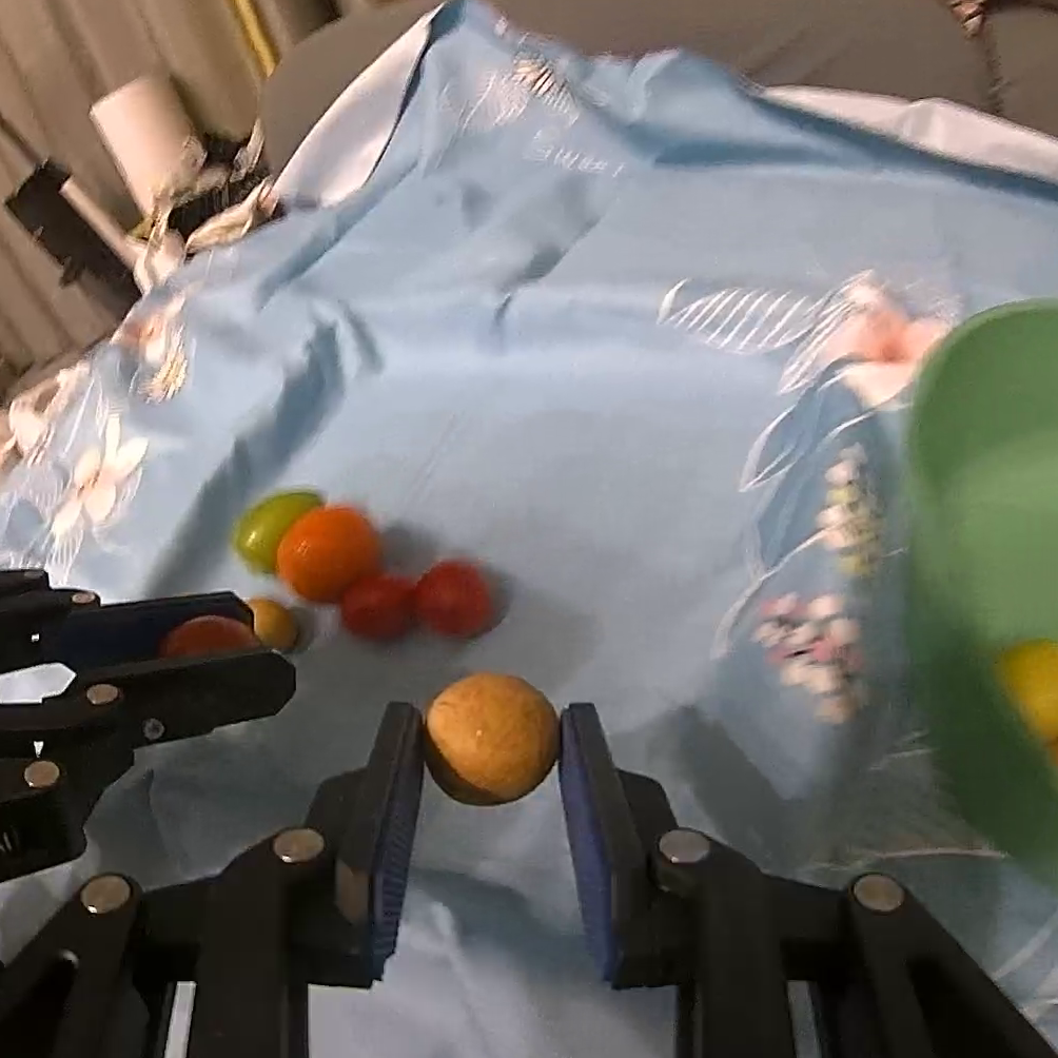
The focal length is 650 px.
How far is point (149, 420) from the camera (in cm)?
39.8
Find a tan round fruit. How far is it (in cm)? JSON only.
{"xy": [490, 736], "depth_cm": 10.7}
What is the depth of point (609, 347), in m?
0.300
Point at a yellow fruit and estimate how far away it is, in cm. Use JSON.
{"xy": [1040, 681], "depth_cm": 12.8}
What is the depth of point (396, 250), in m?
0.456
